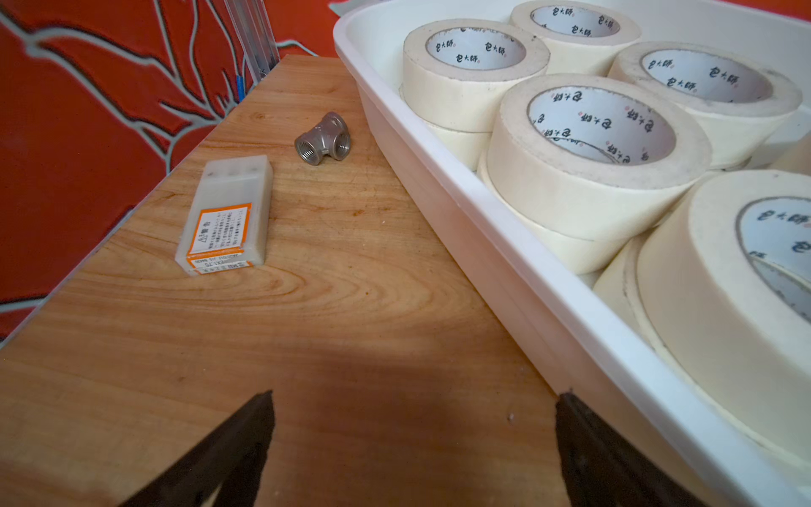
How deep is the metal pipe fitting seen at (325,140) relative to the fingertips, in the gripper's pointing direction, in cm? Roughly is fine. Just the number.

20

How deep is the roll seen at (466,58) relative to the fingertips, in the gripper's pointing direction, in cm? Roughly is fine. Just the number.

23

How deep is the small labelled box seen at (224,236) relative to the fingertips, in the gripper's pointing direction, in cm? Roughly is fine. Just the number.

11

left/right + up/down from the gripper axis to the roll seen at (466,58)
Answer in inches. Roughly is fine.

2 to the right and 4 up

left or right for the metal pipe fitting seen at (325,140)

left

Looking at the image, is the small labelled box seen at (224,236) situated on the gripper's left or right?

left

